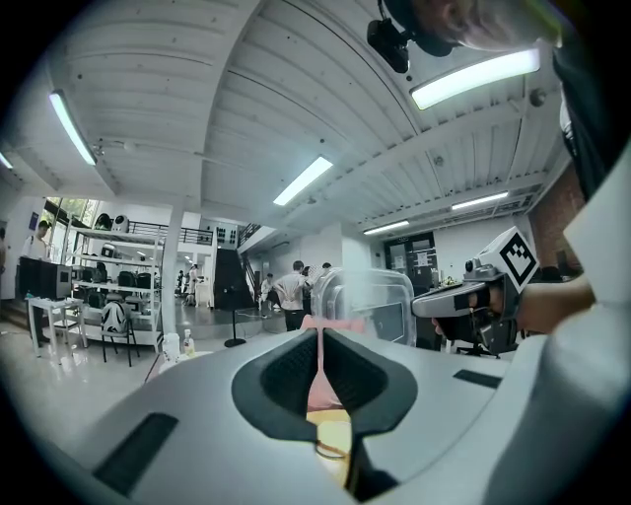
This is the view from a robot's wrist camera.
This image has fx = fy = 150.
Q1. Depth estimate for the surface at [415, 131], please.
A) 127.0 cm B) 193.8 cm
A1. A) 127.0 cm

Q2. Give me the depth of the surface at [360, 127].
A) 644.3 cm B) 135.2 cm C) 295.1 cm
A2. B) 135.2 cm

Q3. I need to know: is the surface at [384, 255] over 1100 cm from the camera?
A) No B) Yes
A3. A) No

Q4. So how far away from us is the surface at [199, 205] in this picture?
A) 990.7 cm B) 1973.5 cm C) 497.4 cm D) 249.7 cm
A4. D) 249.7 cm

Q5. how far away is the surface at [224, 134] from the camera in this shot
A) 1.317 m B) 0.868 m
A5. A) 1.317 m

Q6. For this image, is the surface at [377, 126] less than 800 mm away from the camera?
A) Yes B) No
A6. B) No

